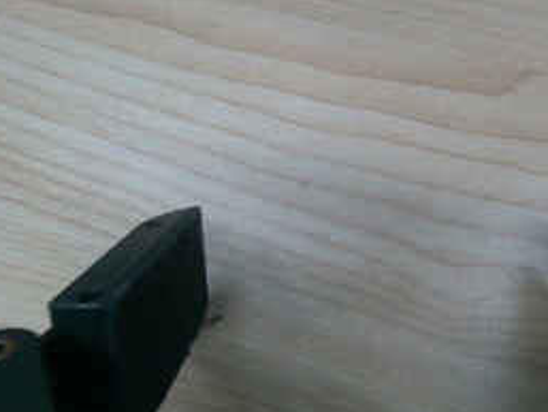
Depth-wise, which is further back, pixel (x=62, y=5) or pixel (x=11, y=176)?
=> Pixel (x=62, y=5)
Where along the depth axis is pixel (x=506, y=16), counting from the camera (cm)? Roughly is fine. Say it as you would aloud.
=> Fourteen centimetres
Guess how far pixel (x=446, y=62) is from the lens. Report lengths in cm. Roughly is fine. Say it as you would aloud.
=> Thirteen centimetres
